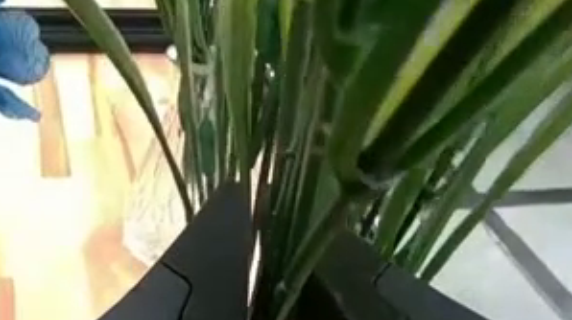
[INFO] nearest pick (the pink flowers at 262,215, the point at 413,23): point at 413,23
[INFO] the point at 346,123 depth (m): 0.072
[INFO] the point at 104,186 to the point at 311,205 depth separation (m): 0.388
[INFO] measured depth of the point at 536,259 (m): 1.937
[INFO] measured depth of the point at 175,319 (m): 0.062
